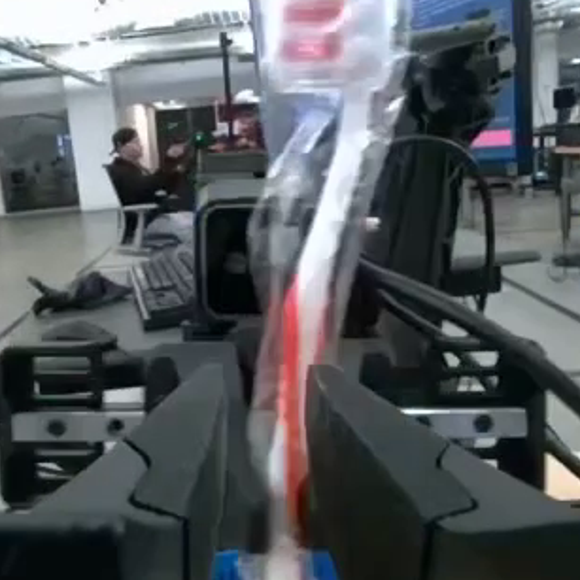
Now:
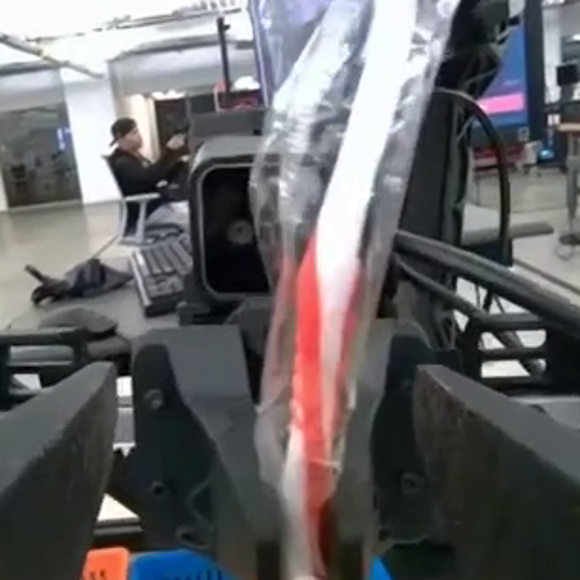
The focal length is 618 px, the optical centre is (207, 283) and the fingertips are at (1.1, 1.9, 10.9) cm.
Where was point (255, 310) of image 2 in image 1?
[248, 329]
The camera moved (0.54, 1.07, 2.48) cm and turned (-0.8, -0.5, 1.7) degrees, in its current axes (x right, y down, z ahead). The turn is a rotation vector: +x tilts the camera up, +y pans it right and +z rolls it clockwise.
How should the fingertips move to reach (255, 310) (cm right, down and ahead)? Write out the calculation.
Same point in image 1: (248, 329)
Lens distortion: small
With the camera's turn undone = (248, 329) rotated by (0.8, 0.5, -1.7) degrees = (255, 319)
Disparity in y = 319 - 310 = 9 px, too small to triangulate
Depth by eye: about 18.5 cm
Right of the camera = (x - centre x) * depth / focal length = (255 - 207) * 18.5 / 618 = 1.4 cm
Down from the camera = (y - centre y) * depth / focal length = (310 - 283) * 18.5 / 618 = 0.8 cm
Offset = (right, down, depth) - fingertips = (1.4, 0.8, 18.5) - (1.1, 1.9, 10.9) = (0.3, -1.1, 7.6) cm
Between the fingers? no
